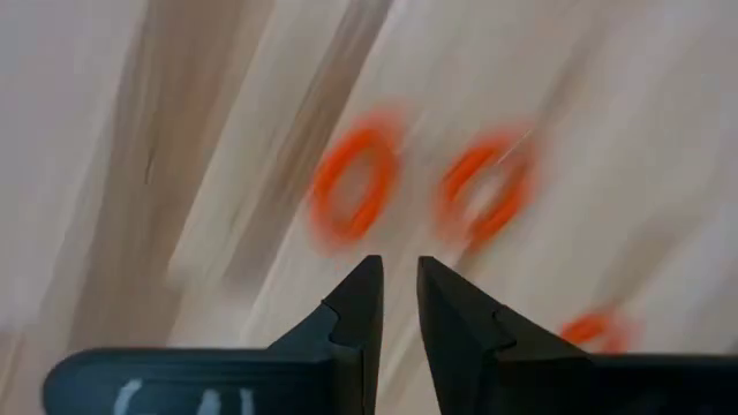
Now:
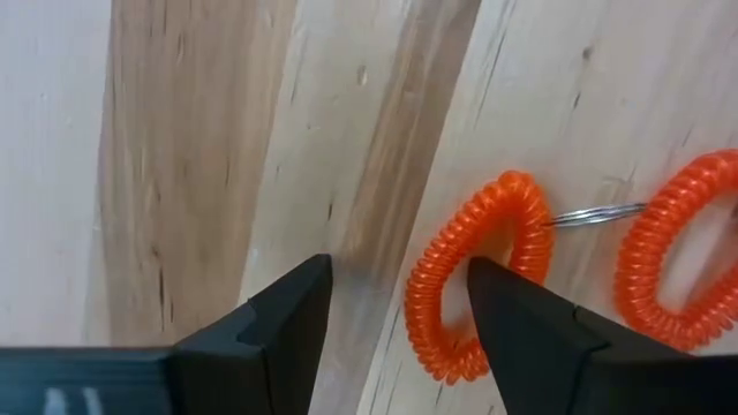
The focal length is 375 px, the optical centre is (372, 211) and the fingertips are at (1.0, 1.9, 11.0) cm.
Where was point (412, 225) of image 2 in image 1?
[321, 152]
